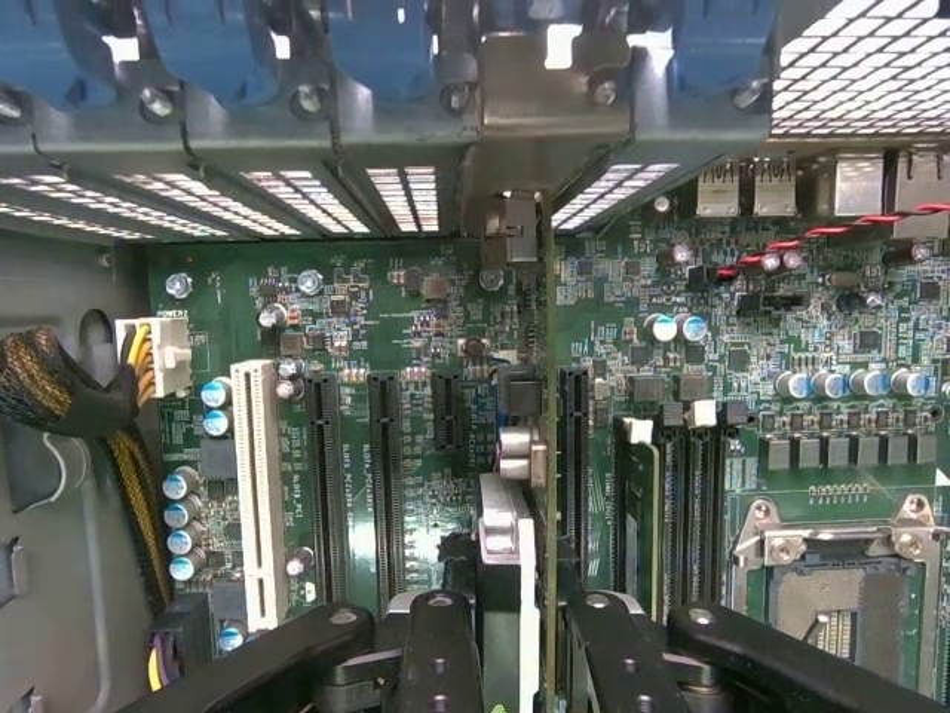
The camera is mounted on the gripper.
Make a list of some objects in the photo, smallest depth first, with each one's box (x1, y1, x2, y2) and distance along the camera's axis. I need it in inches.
black cable bundle: [0, 328, 172, 615], 4.8 in
white power connector: [114, 316, 191, 398], 6.8 in
white PCI slot: [230, 359, 289, 631], 7.0 in
silver capacitor: [275, 379, 304, 401], 7.2 in
silver capacitor: [257, 303, 289, 330], 7.2 in
silver capacitor: [276, 356, 306, 379], 7.2 in
black expansion slot: [430, 373, 465, 453], 7.3 in
silver capacitor: [162, 465, 200, 501], 7.3 in
silver capacitor: [163, 495, 202, 529], 7.3 in
silver capacitor: [169, 548, 206, 582], 7.4 in
black expansion slot: [368, 373, 405, 613], 7.5 in
black expansion slot: [304, 374, 349, 605], 7.5 in
black expansion slot: [558, 367, 591, 581], 7.5 in
silver capacitor: [285, 547, 315, 576], 7.5 in
silver capacitor: [810, 371, 846, 400], 7.6 in
silver capacitor: [775, 371, 809, 400], 7.6 in
silver capacitor: [891, 368, 929, 398], 7.6 in
silver capacitor: [849, 368, 889, 397], 7.6 in
green motherboard: [150, 212, 950, 700], 7.7 in

